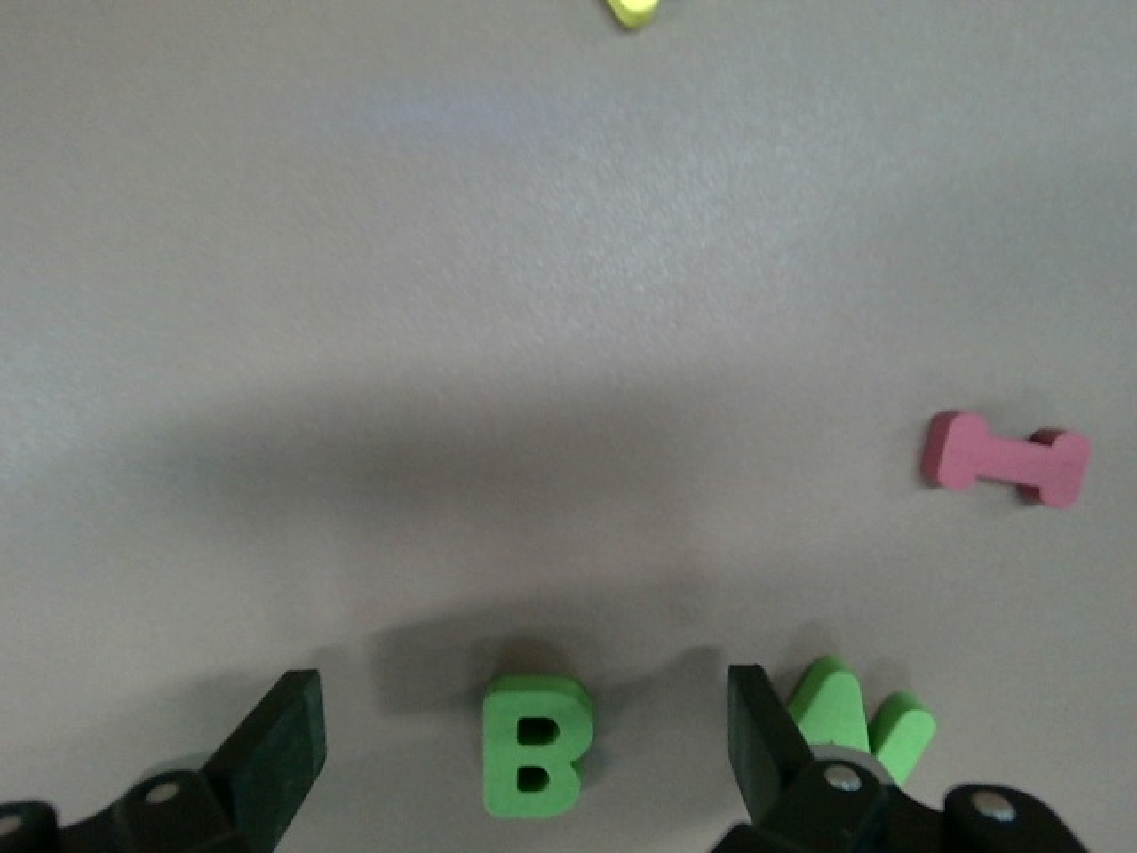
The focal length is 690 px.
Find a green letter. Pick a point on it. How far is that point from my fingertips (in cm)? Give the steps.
Where the fingertips would meet: at (526, 679), depth: about 16.4 cm
Green letter: at (535, 715), depth: about 15.4 cm
Ahead = object depth - fingertip depth = 15.4 - 16.4 = -1.0 cm
Right of the fingertips: about 0.3 cm
Down from the fingertips: about 0.4 cm
Straight-line distance = sqrt(ahead^2 + right^2 + down^2) = sqrt((-1.0)^2 + 0.3^2 + 0.4^2) = 1.1 cm
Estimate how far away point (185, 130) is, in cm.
14.2
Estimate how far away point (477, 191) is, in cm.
14.5
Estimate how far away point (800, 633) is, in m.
0.160
